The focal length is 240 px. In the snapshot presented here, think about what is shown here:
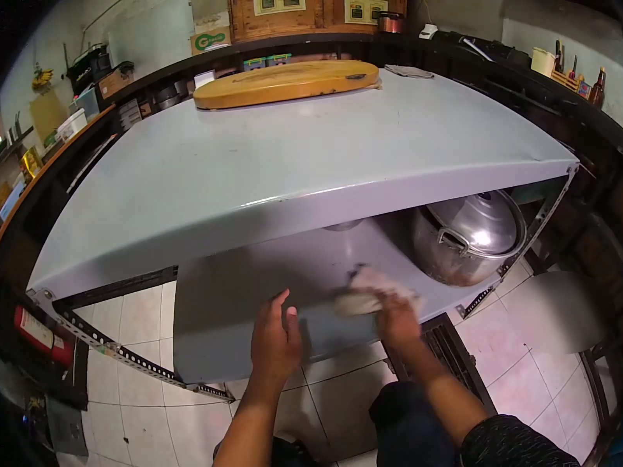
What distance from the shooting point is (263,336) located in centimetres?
32.5

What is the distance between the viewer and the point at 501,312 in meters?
0.727

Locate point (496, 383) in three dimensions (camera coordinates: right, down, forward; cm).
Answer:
(67.0, 55.3, 55.0)

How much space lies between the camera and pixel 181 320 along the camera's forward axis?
55.9 centimetres

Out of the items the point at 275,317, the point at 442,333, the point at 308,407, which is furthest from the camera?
the point at 442,333

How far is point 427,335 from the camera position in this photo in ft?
2.481

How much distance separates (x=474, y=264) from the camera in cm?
46.9

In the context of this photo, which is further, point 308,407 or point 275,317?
point 308,407

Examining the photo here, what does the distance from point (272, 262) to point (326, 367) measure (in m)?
0.405

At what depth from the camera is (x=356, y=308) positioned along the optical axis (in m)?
0.512

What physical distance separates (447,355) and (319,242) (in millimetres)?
637

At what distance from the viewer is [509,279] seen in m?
0.801

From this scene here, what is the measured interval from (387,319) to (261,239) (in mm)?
392

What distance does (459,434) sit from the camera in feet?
0.751

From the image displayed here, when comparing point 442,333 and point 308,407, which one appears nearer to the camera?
point 308,407

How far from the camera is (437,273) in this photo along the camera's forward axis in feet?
1.739

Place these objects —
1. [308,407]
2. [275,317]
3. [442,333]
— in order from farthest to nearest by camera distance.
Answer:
[442,333] > [308,407] > [275,317]

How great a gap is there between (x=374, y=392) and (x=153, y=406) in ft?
2.776

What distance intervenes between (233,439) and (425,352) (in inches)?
15.10

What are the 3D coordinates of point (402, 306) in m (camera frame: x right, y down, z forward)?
(0.202, 0.164, 0.491)

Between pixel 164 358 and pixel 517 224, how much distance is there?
4.218 feet

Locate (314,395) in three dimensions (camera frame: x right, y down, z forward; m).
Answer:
(-0.002, 0.527, 0.650)
